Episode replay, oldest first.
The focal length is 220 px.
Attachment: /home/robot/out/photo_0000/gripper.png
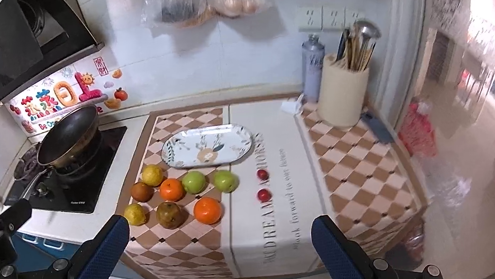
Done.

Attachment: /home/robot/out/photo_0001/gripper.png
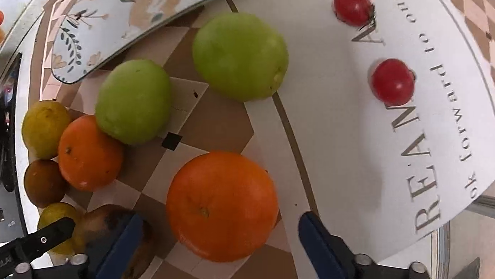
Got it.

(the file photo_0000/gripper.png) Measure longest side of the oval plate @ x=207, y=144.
11 inches

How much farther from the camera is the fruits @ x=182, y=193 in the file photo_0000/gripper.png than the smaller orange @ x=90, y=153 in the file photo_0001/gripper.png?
17 inches

